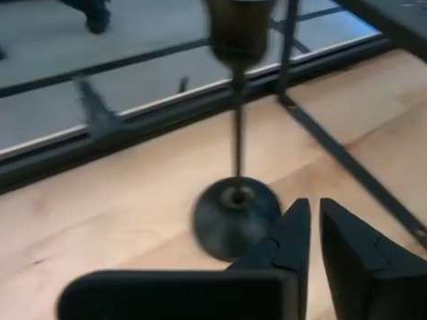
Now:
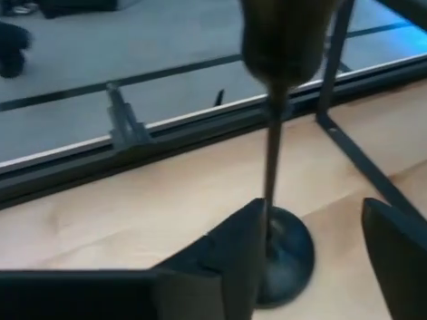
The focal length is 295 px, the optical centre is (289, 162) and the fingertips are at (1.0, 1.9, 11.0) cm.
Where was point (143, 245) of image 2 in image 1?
[129, 220]
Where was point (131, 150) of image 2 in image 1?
[108, 137]
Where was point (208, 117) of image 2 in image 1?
[176, 103]
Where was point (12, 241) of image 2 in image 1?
[1, 227]
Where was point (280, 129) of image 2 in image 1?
[242, 110]
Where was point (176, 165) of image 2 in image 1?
[149, 149]
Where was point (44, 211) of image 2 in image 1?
[28, 199]
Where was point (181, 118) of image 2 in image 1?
[151, 105]
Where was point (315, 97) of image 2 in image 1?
[274, 79]
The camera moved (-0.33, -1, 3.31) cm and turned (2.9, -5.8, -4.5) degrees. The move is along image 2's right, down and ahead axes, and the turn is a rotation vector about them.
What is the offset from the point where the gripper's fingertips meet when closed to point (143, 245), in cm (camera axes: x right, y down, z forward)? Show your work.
Match in image 1: (129, 220)
Lens distortion: small
With the camera's turn undone = (129, 220) rotated by (-2.9, 5.8, 4.5) degrees = (160, 221)
Parallax in y = 221 − 245 = -24 px
Pixels from centre = 221 − 162 = 59 px
Depth = (focal length × move down − pixels from centre × move ahead) / parallax = (295 × (-1) − 59 × 3.31) / (-24) = (-295 − 195.29) / (-24) = -490.29 / (-24) = 20.4 cm
Right of the camera = (x − centre x) × depth / focal length = (143 − 289) × 20.4 / 295 = -10.1 cm
Down from the camera = (y − centre y) × depth / focal length = (245 − 162) × 20.4 / 295 = 5.7 cm
Offset = (right, down, depth) − fingertips = (-10.1, 5.7, 20.4) − (1.0, 1.9, 11.0) = (-11.1, 3.8, 9.4) cm
Is that point where the fingertips would close? no
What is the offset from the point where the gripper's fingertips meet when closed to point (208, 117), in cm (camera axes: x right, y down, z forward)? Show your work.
Match in image 1: (176, 103)
Lens distortion: small
With the camera's turn undone = (176, 103) rotated by (-2.9, 5.8, 4.5) degrees = (214, 113)
Parallax in x = 214 − 208 = 6 px, too small to triangulate
Depth by eye ≈ 27.0 cm
Right of the camera = (x − centre x) × depth / focal length = (208 − 289) × 27.0 / 295 = -7.4 cm
Down from the camera = (y − centre y) × depth / focal length = (117 − 162) × 27.0 / 295 = -4.1 cm
Offset = (right, down, depth) − fingertips = (-7.4, -4.1, 27.0) − (1.0, 1.9, 11.0) = (-8.4, -6.0, 16.0) cm
Is that point where the fingertips would close? no
